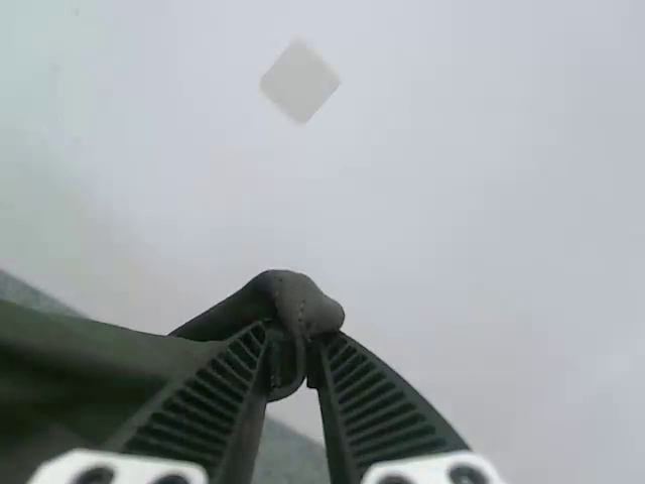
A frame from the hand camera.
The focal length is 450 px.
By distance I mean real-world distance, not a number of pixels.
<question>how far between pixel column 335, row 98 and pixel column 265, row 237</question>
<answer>165mm</answer>
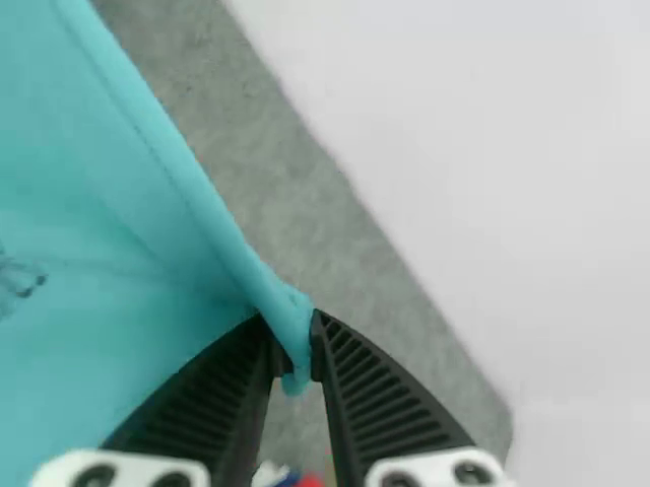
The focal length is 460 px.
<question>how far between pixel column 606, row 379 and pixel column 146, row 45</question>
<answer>572mm</answer>
